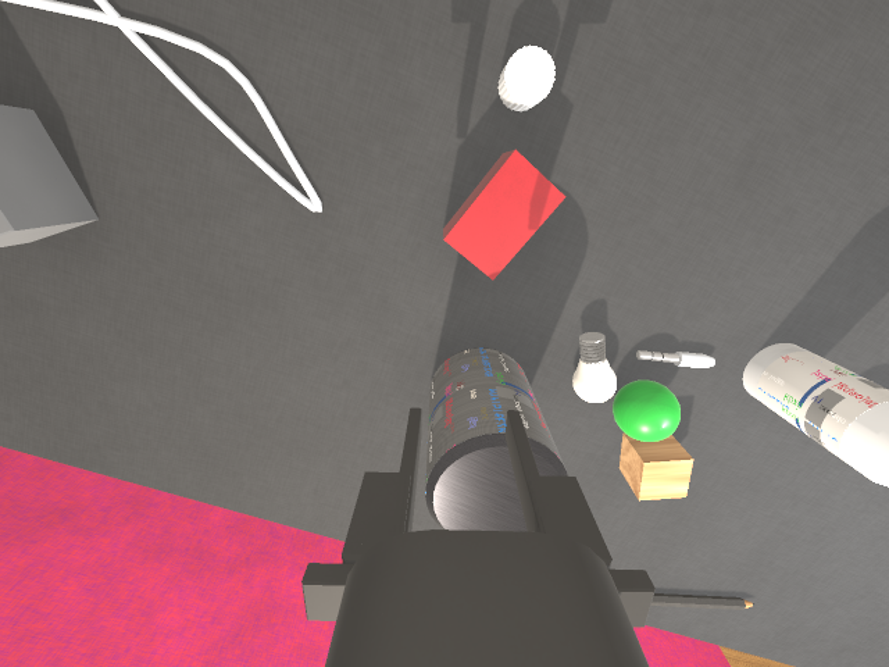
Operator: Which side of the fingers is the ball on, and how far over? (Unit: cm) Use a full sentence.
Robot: Measured sideways from the fingers, the position of the ball is 12.6 cm to the right.
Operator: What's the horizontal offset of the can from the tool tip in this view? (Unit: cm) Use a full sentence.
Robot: Lining my fingers up with the can takes a sideways move of 0.8 cm to the right.
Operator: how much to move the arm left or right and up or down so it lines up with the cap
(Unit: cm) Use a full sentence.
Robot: The gripper is lined up with the cap once it moves 3.4 cm to the right and 15.0 cm up.
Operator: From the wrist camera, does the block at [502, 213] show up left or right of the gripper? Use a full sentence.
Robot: Horizontally, the block at [502, 213] is offset from the gripper to the right.
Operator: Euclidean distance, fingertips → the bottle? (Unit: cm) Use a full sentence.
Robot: Measured at the fingertips, my distance to the bottle is 22.9 cm.
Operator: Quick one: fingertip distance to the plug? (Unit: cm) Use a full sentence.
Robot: From the fingertips, the distance to the plug comes to 19.5 cm.
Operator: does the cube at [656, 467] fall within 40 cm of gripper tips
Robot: yes
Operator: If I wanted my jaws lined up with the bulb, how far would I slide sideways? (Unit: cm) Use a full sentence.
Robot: Measured left/right from the fingertips, the bulb sits 9.2 cm to the right.
